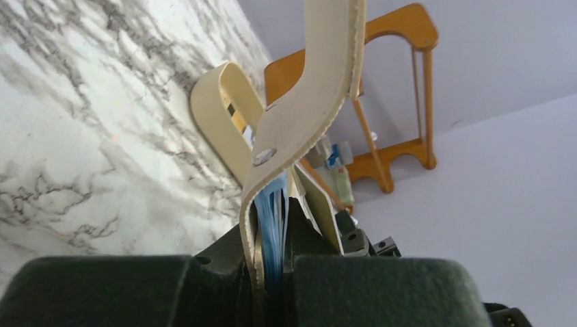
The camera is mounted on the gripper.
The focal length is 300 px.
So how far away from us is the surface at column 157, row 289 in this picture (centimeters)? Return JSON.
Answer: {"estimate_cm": 3.1}
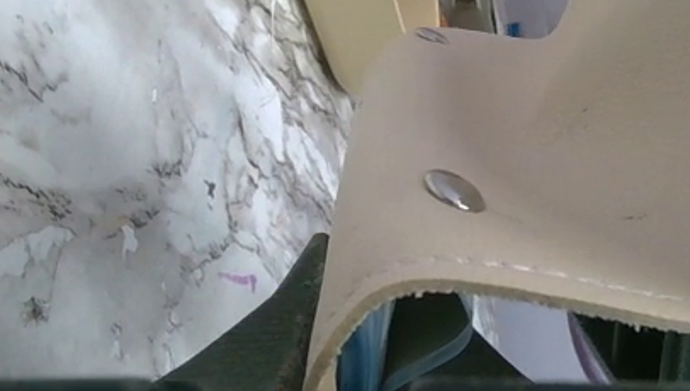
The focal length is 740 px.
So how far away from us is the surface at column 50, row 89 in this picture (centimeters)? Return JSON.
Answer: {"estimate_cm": 17.3}
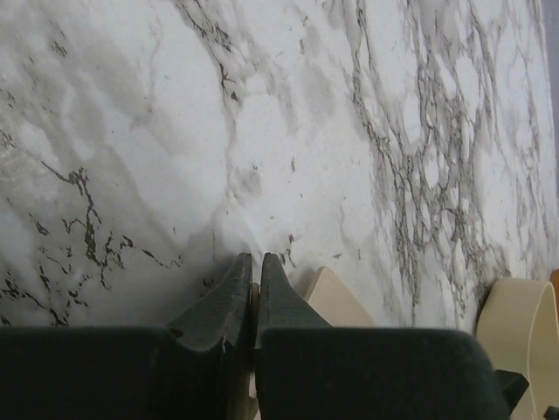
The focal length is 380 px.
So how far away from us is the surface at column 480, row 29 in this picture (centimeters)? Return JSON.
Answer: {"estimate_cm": 32.5}
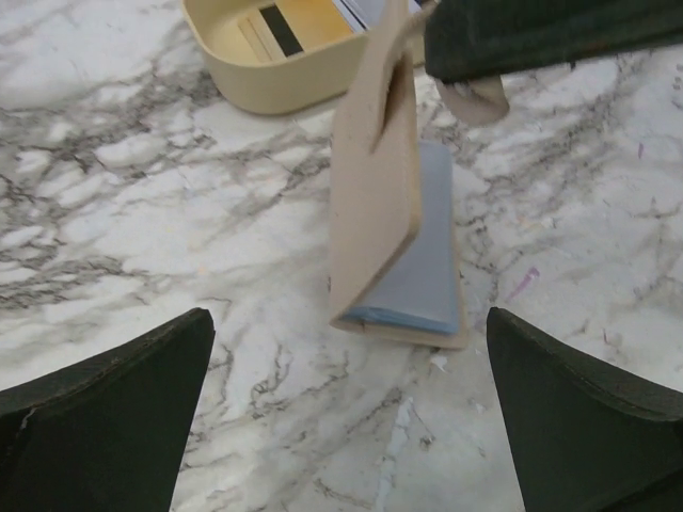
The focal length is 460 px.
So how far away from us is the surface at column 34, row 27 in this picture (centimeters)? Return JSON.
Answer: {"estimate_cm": 33.1}
